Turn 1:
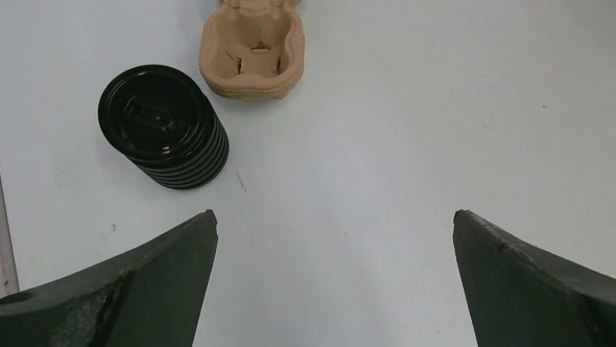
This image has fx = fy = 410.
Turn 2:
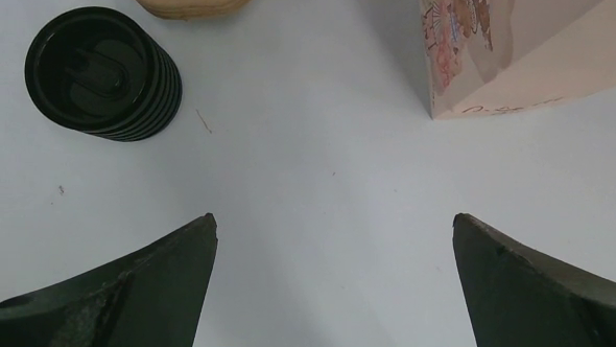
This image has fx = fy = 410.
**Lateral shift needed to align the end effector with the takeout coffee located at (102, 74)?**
left: 17.4 cm

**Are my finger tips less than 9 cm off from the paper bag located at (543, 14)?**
nope

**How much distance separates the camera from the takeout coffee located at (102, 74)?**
about 30.3 cm

